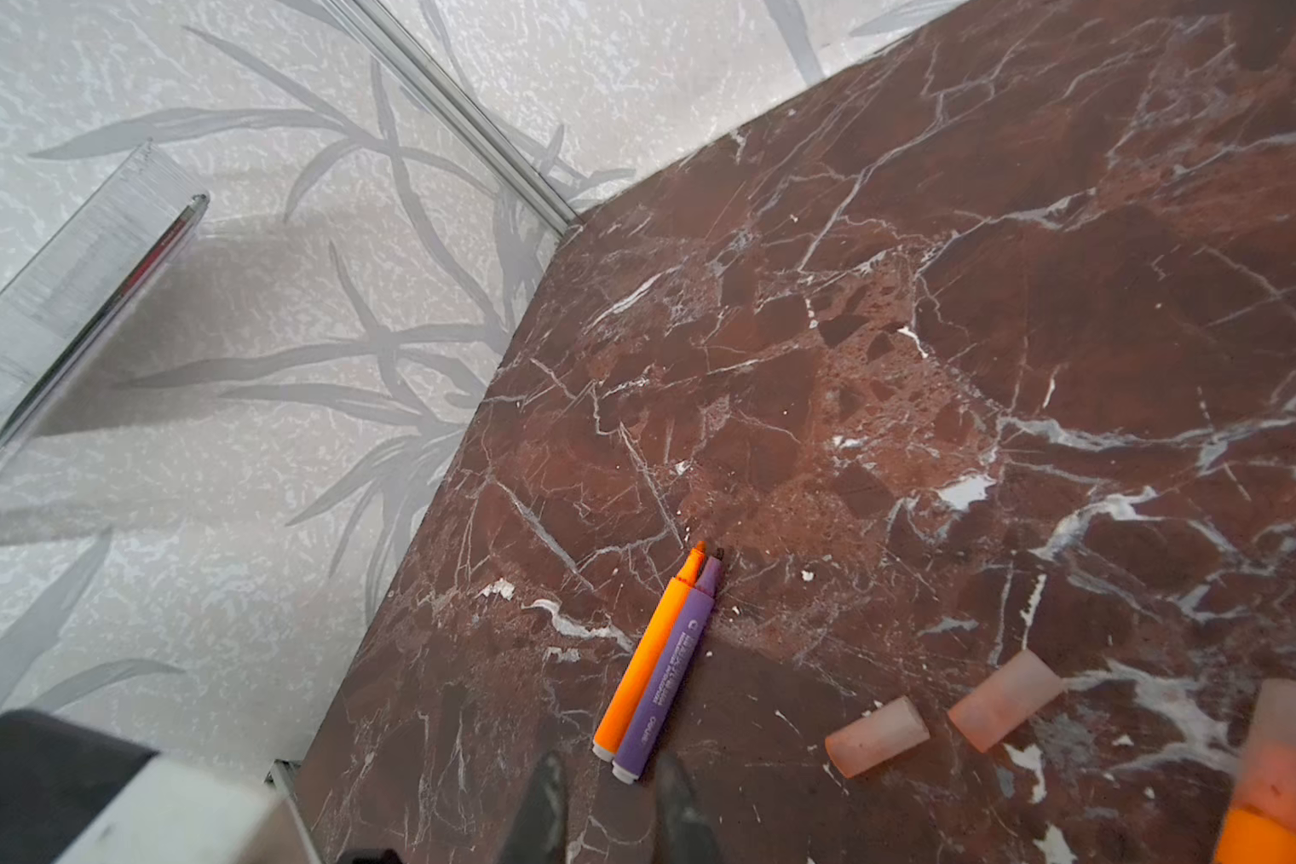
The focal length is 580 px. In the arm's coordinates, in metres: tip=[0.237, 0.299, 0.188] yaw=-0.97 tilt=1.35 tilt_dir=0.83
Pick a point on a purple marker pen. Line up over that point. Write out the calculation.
Purple marker pen: at (667, 681)
Going straight down, the gripper lands at: (594, 779)
Error right in the image ≈ -0.107 m, ignoring height (the point only appears right of the landing spot because of the viewpoint)
Error up in the image ≈ 0.102 m
Image right, in the arm's axes = (cos(yaw), sin(yaw)) = (cos(-0.97), sin(-0.97)) = (0.565, -0.825)
Image up, in the arm's axes = (-sin(yaw), cos(yaw)) = (0.825, 0.565)
Move = error right × image right + error up × image up = -0.107 × (0.565, -0.825) + 0.102 × (0.825, 0.565) = (0.024, 0.146) m
Target = tip + move = (0.237, 0.299) + (0.024, 0.146) = (0.261, 0.445) m
Distance to move = √(0.024² + 0.146²) = 0.148 m
Lined up already (within 0.02 m)? 0.148 ≥ 0.02, so no
